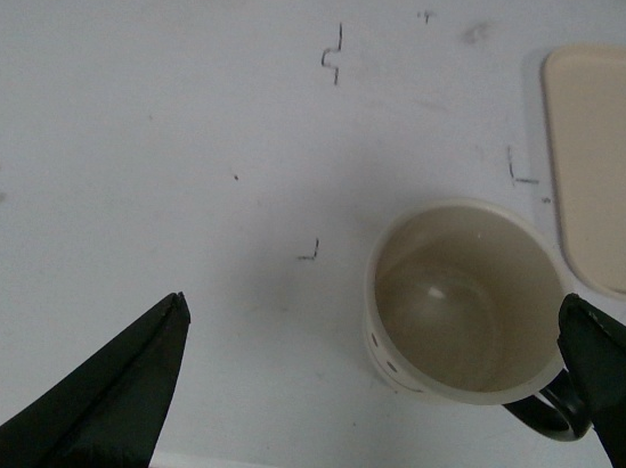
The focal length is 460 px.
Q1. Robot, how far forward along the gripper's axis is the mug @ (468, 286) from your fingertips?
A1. Estimated 13.9 cm.

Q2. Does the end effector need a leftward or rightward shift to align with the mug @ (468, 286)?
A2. Right, judging by the image.

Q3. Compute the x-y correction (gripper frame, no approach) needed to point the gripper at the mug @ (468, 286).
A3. Move 8.1 cm right and 11.6 cm down.

